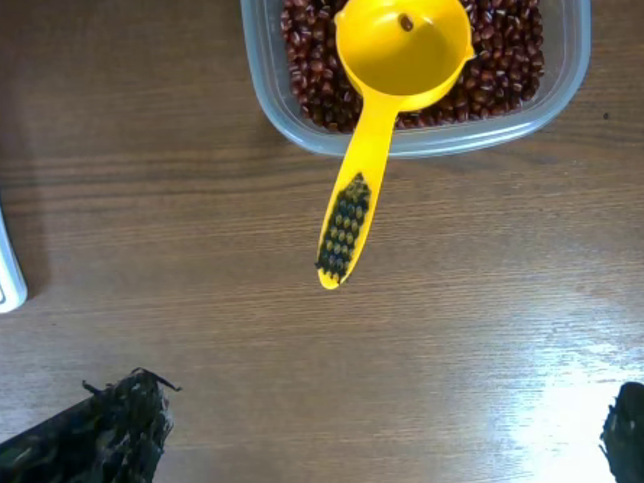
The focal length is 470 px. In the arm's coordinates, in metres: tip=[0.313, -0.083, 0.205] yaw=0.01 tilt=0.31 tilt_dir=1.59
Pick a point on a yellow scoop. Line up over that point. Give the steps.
Yellow scoop: at (403, 19)
Where the gripper would land: (393, 243)
Error right in the picture: about 0.004 m
Error up in the picture: about 0.127 m
Picture right, in the arm's axes = (cos(yaw), sin(yaw)) = (cos(0.01), sin(0.01)) = (1.000, 0.010)
Picture up, in the arm's axes = (-sin(yaw), cos(yaw)) = (-0.010, 1.000)
Move = error right * picture right + error up * picture up = 0.004 * (1.000, 0.010) + 0.127 * (-0.010, 1.000) = (0.003, 0.127) m
New position = tip + move = (0.313, -0.083) + (0.003, 0.127) = (0.316, 0.044) m
Length of the move = sqrt(0.003^2 + 0.127^2) = 0.127 m
Lined up before moving (within 0.02 m)? 0.127 >= 0.02, so no
